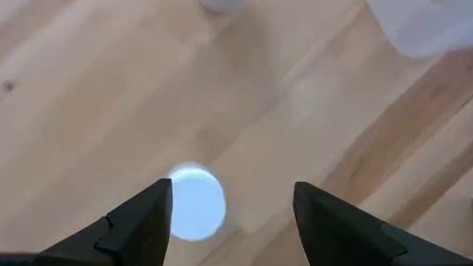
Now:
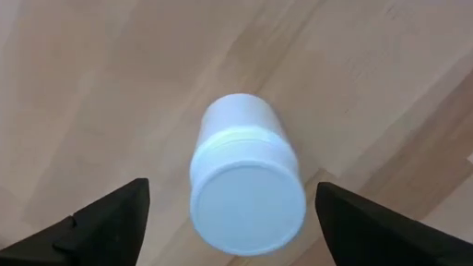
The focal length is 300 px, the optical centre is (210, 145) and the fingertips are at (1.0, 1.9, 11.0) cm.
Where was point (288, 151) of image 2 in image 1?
[221, 195]
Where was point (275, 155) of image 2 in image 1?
[216, 184]
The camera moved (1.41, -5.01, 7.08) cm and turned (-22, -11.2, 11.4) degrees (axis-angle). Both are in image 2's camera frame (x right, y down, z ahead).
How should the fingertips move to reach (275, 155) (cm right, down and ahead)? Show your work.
In image 1: (216, 184)
Lens distortion: small
Corrected for the turn = (216, 184) rotated by (22, 11.2, -11.4) degrees = (273, 59)
Disparity in y = 59 − 155 = -96 px
Pixels from centre = 59 − 145 = -86 px
Depth = (focal length × move down − pixels from centre × move ahead) ÷ disparity = (300 × (-5.01) − (-86) × 7.08) ÷ (-96) = (-1503 − (-608.88)) ÷ (-96) = -894.12 ÷ (-96) = 9.3 cm
Right of the camera = (x − centre x) × depth ÷ focal length = (275 − 210) × 9.3 ÷ 300 = 2.0 cm
Down from the camera = (y − centre y) × depth ÷ focal length = (155 − 145) × 9.3 ÷ 300 = 0.3 cm
Offset = (right, down, depth) − fingertips = (2.0, 0.3, 9.3) − (1.0, 1.9, 11.0) = (1.0, -1.6, -1.7) cm
Is that point where the fingertips would close? no
